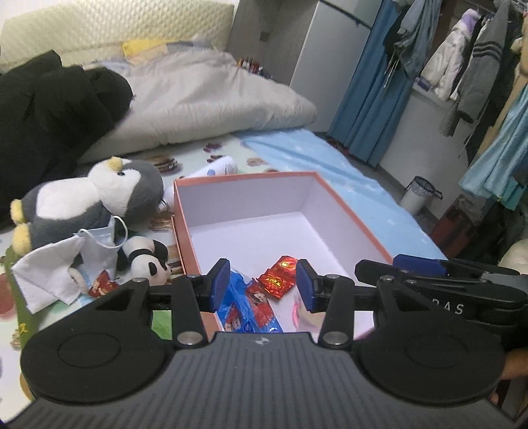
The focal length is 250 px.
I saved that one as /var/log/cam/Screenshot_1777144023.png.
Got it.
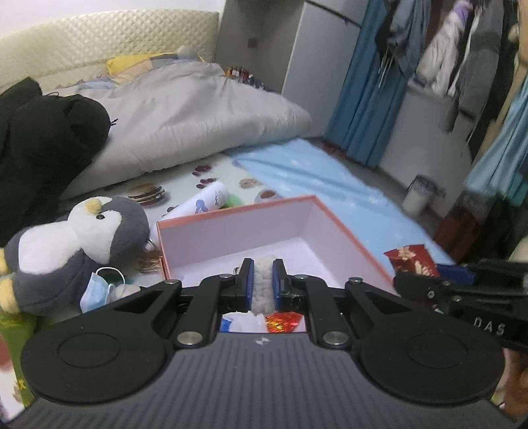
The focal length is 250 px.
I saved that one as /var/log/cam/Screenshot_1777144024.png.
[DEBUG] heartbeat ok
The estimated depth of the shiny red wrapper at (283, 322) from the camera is thirty-seven centimetres.
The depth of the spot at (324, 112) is two hundred twenty-two centimetres.
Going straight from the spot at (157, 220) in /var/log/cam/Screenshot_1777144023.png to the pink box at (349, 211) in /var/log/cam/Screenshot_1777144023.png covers thirty-nine centimetres.
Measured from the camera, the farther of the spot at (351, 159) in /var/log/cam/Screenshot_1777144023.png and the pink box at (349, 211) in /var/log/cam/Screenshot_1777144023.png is the spot at (351, 159) in /var/log/cam/Screenshot_1777144023.png.
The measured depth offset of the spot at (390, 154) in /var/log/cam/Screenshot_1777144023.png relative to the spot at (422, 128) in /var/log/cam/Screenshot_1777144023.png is thirty-seven centimetres.
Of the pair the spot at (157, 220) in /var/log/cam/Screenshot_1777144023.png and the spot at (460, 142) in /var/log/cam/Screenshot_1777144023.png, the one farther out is the spot at (460, 142) in /var/log/cam/Screenshot_1777144023.png.
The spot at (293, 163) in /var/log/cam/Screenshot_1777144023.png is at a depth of seventy-seven centimetres.
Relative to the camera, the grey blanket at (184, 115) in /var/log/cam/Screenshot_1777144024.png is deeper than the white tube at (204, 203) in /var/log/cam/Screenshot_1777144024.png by twenty centimetres.
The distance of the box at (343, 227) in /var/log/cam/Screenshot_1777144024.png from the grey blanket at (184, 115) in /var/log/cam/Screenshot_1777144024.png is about fifty-eight centimetres.
